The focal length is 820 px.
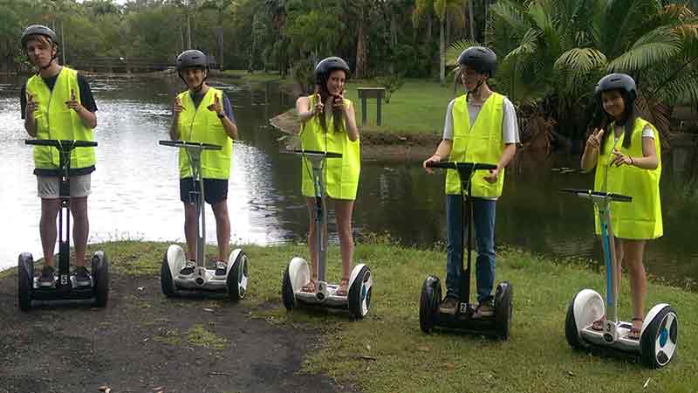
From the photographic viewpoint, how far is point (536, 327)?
20.9ft

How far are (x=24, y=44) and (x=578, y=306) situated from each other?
4.57 meters

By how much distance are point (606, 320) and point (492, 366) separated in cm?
85

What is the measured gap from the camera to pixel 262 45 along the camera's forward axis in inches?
2795

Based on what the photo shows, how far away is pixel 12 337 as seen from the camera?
5.84m

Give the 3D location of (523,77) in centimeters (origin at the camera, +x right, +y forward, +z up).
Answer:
(465, 2188, 318)

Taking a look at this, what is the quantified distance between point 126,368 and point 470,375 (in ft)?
7.33

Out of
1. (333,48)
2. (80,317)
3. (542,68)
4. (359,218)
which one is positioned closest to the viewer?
(80,317)

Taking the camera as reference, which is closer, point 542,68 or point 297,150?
point 297,150

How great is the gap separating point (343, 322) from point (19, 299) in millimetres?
2535

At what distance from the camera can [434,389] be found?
16.4ft

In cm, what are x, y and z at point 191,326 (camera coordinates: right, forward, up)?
(-119, 621, -98)

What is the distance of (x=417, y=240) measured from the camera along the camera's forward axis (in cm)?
1312

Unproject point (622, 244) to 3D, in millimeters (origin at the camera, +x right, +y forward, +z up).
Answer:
(1885, 5645, -328)

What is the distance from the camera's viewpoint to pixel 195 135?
6.81 metres

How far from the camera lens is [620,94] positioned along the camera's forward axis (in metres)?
5.44

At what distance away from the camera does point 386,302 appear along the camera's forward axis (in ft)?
23.2

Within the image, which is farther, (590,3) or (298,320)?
(590,3)

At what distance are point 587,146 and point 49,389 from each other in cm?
379

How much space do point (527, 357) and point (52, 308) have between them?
3696mm

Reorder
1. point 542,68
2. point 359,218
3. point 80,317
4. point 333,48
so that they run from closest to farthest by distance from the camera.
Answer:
1. point 80,317
2. point 359,218
3. point 542,68
4. point 333,48

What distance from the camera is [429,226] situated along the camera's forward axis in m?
14.3

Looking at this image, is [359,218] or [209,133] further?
[359,218]
